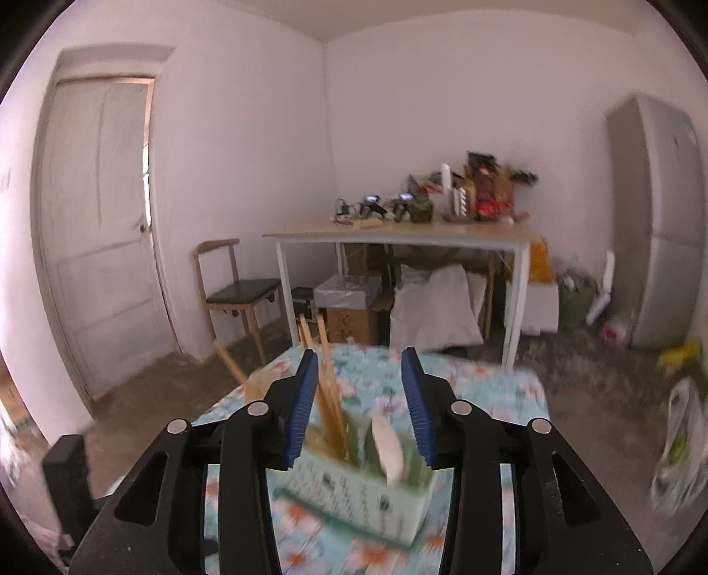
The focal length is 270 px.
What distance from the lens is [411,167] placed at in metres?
2.000

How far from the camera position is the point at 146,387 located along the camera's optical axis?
3.589ft

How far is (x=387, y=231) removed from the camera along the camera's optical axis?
96.0 centimetres

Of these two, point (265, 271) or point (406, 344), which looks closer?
point (406, 344)

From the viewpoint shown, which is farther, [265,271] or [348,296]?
[265,271]

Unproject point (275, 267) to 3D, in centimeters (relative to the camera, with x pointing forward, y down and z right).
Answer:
(196.1, -17.4, -64.7)

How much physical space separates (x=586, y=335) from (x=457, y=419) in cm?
201.6

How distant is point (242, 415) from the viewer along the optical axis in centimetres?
7.0

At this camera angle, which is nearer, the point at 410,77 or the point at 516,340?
the point at 516,340

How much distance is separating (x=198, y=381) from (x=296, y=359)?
1023 mm

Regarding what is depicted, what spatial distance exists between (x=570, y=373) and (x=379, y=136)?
222.9cm

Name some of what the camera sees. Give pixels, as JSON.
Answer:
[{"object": "basket", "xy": [354, 491]}, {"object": "door", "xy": [102, 230]}]

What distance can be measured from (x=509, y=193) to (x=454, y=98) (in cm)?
93.5

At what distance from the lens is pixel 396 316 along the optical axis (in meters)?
1.411

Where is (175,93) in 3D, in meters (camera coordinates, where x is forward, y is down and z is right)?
(1.037, -1.229, -1.156)

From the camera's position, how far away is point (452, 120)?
172.9cm

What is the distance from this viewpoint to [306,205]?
86.36 inches

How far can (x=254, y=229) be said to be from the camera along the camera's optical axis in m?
1.766
